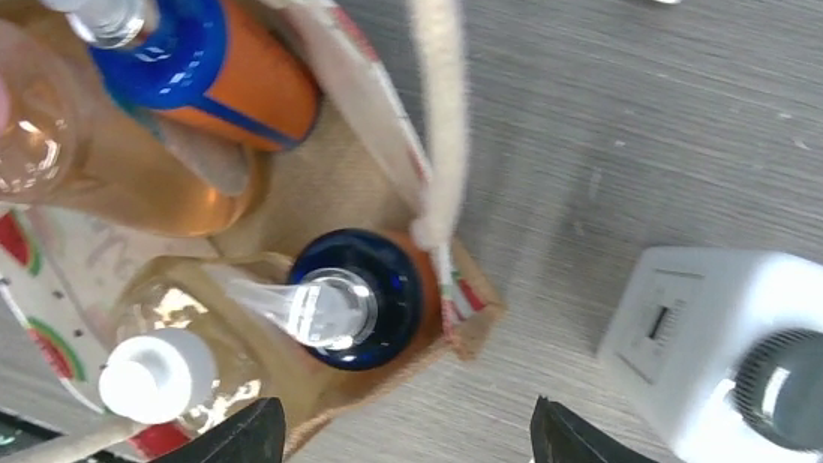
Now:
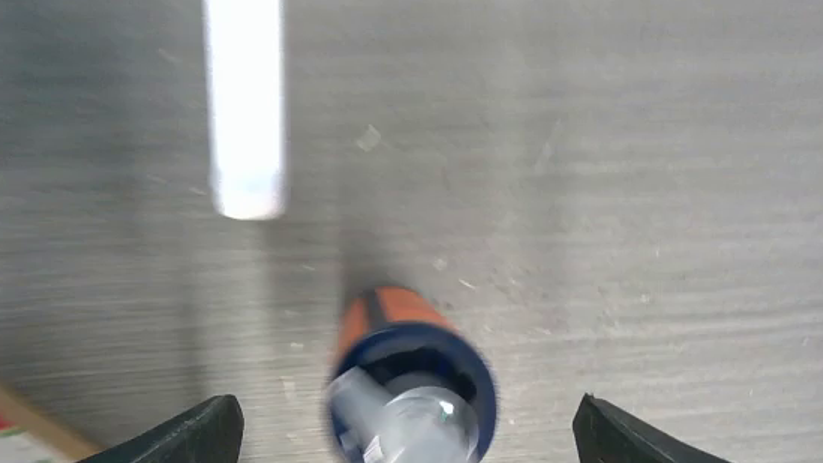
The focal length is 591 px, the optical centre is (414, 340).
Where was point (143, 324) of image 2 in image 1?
[498, 71]
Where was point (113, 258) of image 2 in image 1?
[500, 2]
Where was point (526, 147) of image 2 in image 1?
out of view
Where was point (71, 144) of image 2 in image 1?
out of view
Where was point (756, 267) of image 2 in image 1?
out of view
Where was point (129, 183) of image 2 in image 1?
out of view
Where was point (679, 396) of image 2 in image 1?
out of view
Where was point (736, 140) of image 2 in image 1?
out of view
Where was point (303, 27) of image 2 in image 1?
out of view
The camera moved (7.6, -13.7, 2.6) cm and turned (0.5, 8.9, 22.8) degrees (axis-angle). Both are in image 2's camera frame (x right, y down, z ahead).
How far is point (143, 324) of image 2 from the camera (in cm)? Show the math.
Same point in image 1: (498, 71)
Lens distortion: small
With the camera's turn undone = (498, 71) rotated by (-0.5, -8.9, -22.8) degrees = (298, 83)
Disparity in y = 83 - 324 = -241 px
Pixels from centre = 83 - 340 = -257 px
Depth = (focal length * move down - pixels from centre * move ahead) / disparity = (591 * (-13.7) - (-257) * 2.6) / (-241) = (-8096.7 - (-668.2)) / (-241) = -7428.5 / (-241) = 30.8 cm
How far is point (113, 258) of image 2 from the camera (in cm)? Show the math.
Same point in image 1: (500, 2)
Lens distortion: small
With the camera's turn undone = (500, 2) rotated by (-0.5, -8.9, -22.8) degrees = (273, 17)
Disparity in y = 17 - 258 = -241 px
Pixels from centre = 17 - 340 = -323 px
Depth = (focal length * move down - pixels from centre * move ahead) / disparity = (591 * (-13.7) - (-323) * 2.6) / (-241) = (-8096.7 - (-839.8)) / (-241) = -7256.9 / (-241) = 30.1 cm
